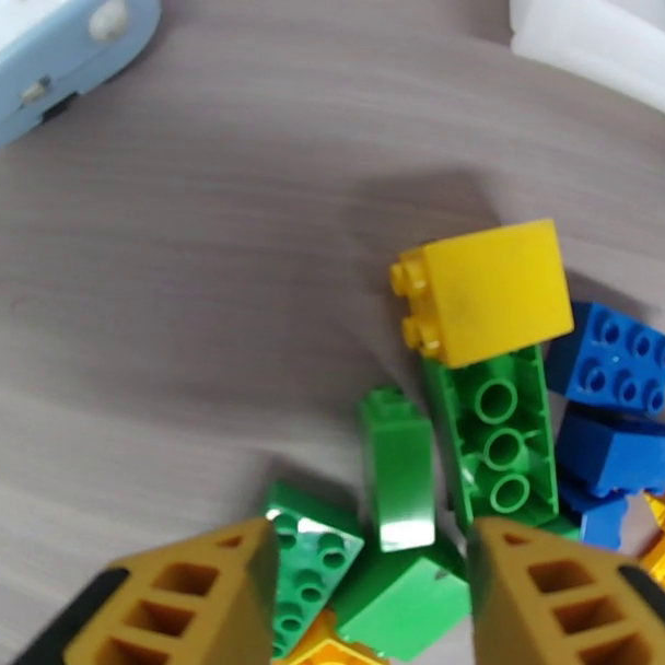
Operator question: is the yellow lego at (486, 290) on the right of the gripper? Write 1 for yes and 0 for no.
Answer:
1
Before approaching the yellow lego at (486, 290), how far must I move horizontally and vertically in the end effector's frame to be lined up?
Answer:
The sideways and vertical offset from the gripper's axis to the yellow lego at (486, 290) is 3 cm to the right and 4 cm up.
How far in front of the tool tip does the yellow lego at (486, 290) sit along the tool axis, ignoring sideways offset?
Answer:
The yellow lego at (486, 290) lies ahead of the gripper tips, along the gripper axis, by 5 cm.
